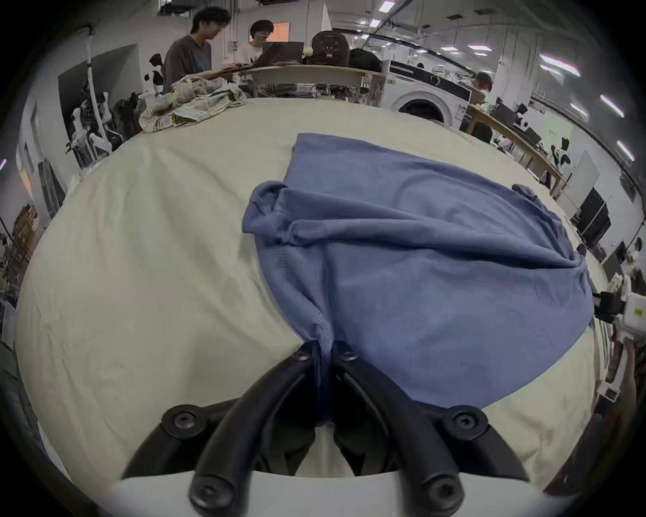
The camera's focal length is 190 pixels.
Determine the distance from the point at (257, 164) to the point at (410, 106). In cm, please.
125.7 cm
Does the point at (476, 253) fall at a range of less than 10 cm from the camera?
no
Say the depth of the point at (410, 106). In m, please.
0.874 m
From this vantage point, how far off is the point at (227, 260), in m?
0.123 m
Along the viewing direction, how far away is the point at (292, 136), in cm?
25.3 cm
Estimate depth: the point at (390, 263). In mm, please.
161 mm
